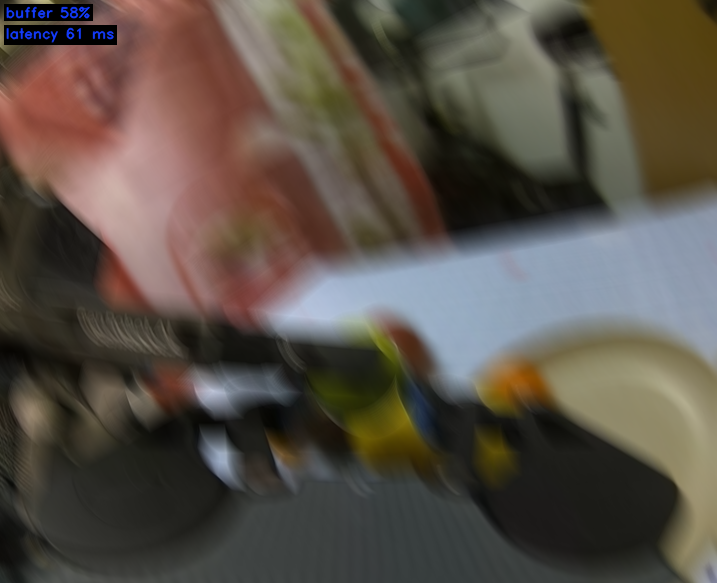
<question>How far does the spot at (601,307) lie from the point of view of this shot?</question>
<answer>230 mm.</answer>
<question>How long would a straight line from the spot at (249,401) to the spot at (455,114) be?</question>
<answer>1228 mm.</answer>
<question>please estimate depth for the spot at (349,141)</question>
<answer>1031 mm.</answer>
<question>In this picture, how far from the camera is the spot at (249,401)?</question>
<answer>92 mm.</answer>
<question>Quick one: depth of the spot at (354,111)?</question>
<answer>1016 mm.</answer>
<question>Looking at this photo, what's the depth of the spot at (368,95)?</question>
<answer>1027 mm.</answer>
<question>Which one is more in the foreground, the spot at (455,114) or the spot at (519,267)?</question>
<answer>The spot at (519,267).</answer>
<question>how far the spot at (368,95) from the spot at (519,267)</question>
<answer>973 mm.</answer>
